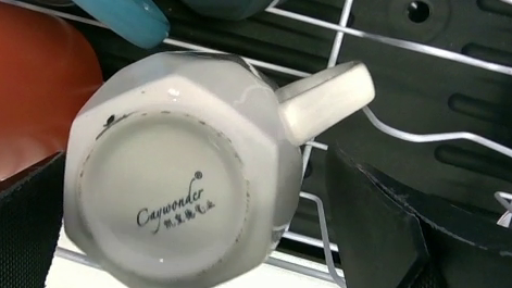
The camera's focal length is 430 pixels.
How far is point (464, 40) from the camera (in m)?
0.238
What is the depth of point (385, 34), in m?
0.239
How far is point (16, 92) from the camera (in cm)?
15.9
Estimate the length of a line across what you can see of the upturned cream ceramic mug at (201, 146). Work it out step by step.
Actual span ≈ 7.0 cm
Edge pixels: (105, 83), (296, 208)
Span in pixels = √((296 - 105)² + (208 - 83)²) = 228 px
